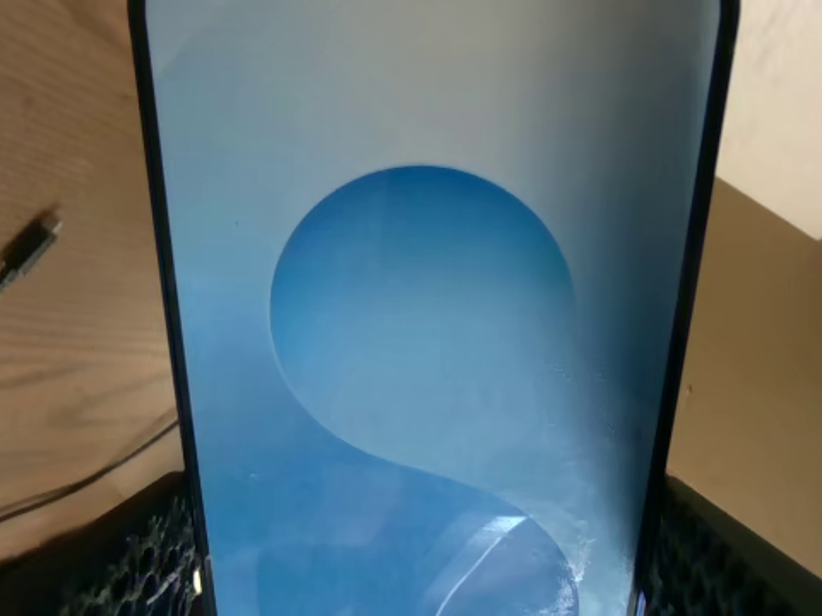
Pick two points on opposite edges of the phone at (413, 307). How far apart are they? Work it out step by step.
Real size ≈ 7.5 cm
Edge pixels: (166, 307), (689, 307)
Size in the image = 689 − 166 = 523 px
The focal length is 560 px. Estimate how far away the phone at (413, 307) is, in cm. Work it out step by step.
Distance from the camera = focal length × real size ÷ size in the image = 560 × 7.5 ÷ 523 = 8.0 cm
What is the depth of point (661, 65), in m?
0.070
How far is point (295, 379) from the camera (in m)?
0.083
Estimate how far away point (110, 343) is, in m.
0.349
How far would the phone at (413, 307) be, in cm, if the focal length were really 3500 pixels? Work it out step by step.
Distance from the camera = focal length × real size ÷ size in the image = 3500 × 7.5 ÷ 523 = 50.2 cm
